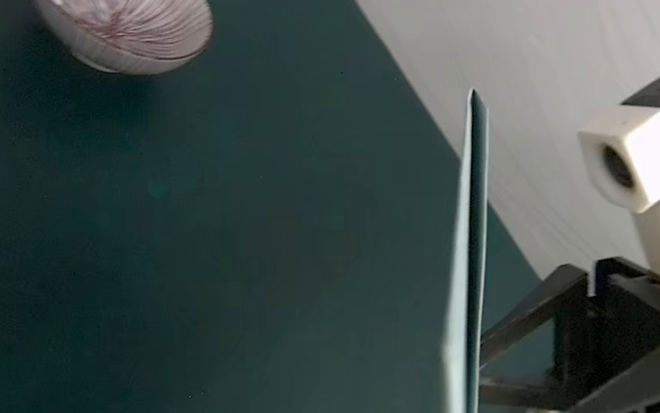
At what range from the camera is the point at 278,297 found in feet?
1.359

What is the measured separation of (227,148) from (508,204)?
386 mm

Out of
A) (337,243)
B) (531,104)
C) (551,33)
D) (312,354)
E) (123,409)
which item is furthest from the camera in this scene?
(531,104)

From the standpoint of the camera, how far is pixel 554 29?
0.575 meters

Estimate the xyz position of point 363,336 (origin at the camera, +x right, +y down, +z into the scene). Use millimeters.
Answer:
(31, 100, 436)

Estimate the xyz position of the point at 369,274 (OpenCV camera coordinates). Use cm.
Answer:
(3.9, 5.7, 47.4)

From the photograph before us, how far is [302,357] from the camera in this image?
15.77 inches

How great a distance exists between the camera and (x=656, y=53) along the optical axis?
50.7 centimetres

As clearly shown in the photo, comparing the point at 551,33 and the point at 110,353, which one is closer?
the point at 110,353

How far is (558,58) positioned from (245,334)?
0.455 m

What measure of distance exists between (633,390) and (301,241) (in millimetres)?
320

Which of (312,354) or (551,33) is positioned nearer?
(312,354)

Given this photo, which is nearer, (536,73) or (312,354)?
(312,354)

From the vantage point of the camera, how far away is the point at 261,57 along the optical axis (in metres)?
0.538

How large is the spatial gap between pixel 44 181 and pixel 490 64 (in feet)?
1.588

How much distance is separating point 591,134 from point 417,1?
554mm

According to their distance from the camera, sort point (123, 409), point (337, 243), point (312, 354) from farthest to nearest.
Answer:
point (337, 243), point (312, 354), point (123, 409)

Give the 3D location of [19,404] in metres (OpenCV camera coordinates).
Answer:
(-0.148, 0.093, 0.307)

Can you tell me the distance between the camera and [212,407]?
1.152 ft

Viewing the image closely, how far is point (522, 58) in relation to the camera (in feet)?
2.001

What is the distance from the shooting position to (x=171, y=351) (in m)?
0.357

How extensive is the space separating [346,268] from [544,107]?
331mm

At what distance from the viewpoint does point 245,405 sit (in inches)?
14.25
